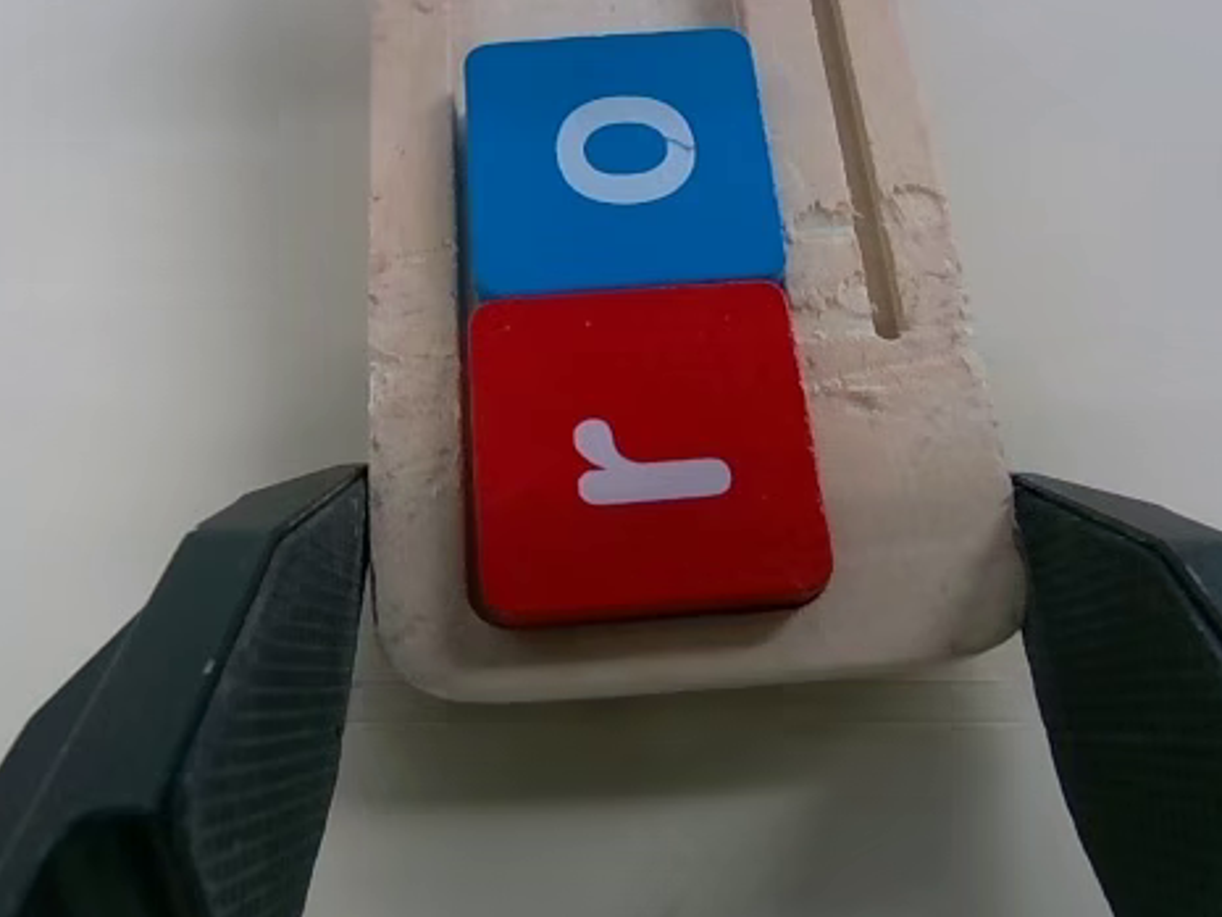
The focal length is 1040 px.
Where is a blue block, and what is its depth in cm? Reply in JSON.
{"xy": [618, 166], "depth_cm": 10.7}
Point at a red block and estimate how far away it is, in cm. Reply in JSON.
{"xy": [642, 442], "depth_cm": 9.4}
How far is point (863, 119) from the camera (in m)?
0.12
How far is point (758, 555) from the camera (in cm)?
9.0
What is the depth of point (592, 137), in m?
0.11
